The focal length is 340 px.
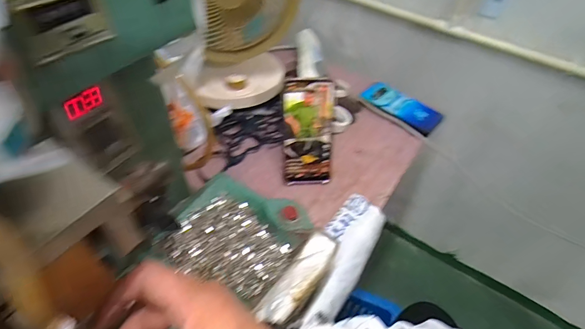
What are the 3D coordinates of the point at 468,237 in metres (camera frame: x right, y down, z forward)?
(0.615, 0.254, 1.205)

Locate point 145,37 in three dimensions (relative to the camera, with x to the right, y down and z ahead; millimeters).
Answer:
(-100, -86, 234)

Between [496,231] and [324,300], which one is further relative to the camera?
[496,231]

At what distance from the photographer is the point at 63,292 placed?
15.0cm

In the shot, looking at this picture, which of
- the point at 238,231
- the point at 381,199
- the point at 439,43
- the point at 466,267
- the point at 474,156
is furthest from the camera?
the point at 466,267

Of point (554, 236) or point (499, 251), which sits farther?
point (499, 251)

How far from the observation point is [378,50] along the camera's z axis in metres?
0.923

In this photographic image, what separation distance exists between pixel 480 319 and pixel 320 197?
3.876 ft

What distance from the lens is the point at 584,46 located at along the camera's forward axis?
0.571 metres

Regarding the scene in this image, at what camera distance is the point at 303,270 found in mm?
396

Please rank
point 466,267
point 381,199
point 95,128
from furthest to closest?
1. point 466,267
2. point 381,199
3. point 95,128

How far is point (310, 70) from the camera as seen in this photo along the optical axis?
687mm

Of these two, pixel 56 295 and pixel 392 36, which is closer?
pixel 56 295

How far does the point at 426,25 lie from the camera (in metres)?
0.805

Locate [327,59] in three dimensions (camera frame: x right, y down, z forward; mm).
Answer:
(103, -307, 1006)

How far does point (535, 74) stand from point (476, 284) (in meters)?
0.869

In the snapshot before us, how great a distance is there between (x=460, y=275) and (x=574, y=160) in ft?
2.036

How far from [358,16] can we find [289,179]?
0.552 metres

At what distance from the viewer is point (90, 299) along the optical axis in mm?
173

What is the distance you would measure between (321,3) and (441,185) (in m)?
0.684

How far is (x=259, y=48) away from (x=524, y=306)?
4.269 ft

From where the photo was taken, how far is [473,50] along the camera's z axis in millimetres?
790

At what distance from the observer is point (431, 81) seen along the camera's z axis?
904mm
